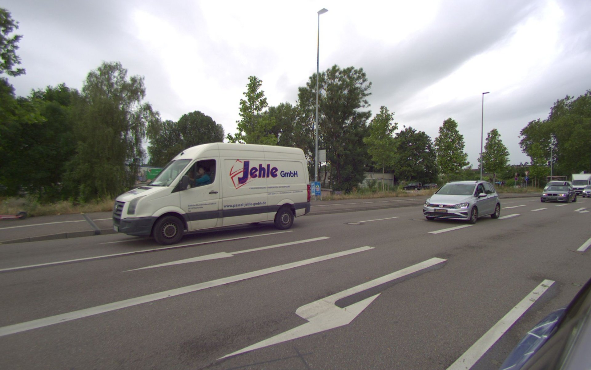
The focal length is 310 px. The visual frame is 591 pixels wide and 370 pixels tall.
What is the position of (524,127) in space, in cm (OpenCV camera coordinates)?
(5054, -1122, 6630)

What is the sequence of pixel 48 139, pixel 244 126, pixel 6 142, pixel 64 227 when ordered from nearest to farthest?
pixel 64 227
pixel 244 126
pixel 6 142
pixel 48 139

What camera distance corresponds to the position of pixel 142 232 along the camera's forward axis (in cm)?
717

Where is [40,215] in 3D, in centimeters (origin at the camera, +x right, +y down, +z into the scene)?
(-909, 120, 1108)

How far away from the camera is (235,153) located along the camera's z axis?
875cm

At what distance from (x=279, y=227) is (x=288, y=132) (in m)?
33.7

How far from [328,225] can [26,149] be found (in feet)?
132

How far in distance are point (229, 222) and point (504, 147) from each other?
45557mm

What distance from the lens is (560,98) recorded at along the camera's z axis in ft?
191

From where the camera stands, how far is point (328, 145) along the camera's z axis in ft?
134

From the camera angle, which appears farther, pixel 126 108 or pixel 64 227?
pixel 126 108

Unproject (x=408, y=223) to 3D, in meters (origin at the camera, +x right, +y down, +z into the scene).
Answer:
(4.22, 1.45, 11.05)

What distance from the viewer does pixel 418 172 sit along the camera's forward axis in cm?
7479

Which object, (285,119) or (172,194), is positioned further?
(285,119)

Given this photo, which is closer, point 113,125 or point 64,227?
point 64,227

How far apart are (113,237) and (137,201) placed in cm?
189

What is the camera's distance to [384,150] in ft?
89.1

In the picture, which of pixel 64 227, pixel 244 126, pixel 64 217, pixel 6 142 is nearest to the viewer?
pixel 64 227

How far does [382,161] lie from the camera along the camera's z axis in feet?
91.3

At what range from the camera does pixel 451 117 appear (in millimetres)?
34970

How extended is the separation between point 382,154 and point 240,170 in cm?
2041

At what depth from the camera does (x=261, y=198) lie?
361 inches

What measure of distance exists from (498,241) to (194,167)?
25.5 feet
